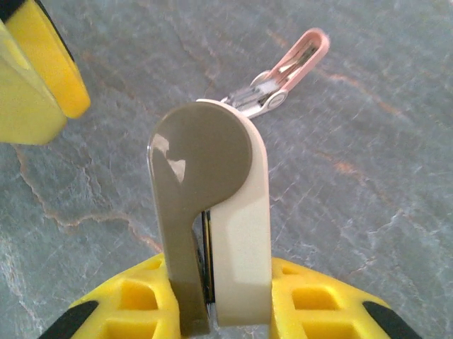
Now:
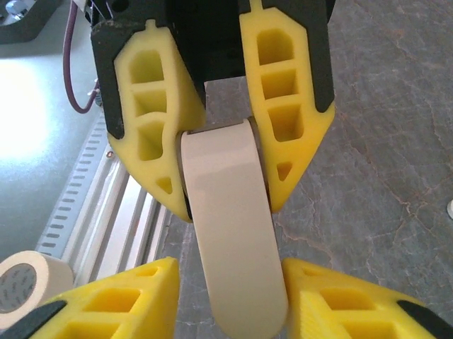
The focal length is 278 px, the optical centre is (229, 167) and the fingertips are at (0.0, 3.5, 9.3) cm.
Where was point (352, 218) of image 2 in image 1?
[135, 165]
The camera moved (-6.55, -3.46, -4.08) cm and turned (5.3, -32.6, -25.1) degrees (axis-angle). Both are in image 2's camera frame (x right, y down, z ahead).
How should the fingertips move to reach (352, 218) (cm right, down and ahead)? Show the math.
Match in image 1: (135, 165)
Lens distortion: small
Corrected for the turn = (135, 165) rotated by (-5.3, 32.6, 25.1) degrees = (297, 186)
Disparity in x = 297 - 352 = -55 px
Pixels from centre = 297 - 229 = 68 px
Depth = (focal length · move right - pixels from centre · move ahead) / disparity = (278 · (-6.55) - 68 · (-4.08)) / (-55) = (-1820.9 - (-277.44)) / (-55) = -1543.46 / (-55) = 28.1 cm
Right of the camera = (x - centre x) · depth / focal length = (352 - 229) · 28.1 / 278 = 12.4 cm
Down from the camera = (y - centre y) · depth / focal length = (218 - 167) · 28.1 / 278 = 5.2 cm
Offset = (right, down, depth) - fingertips = (12.4, 5.2, 28.1) - (0.0, 3.5, 9.3) = (12.4, 1.7, 18.8) cm
Is that point where the fingertips would close? no
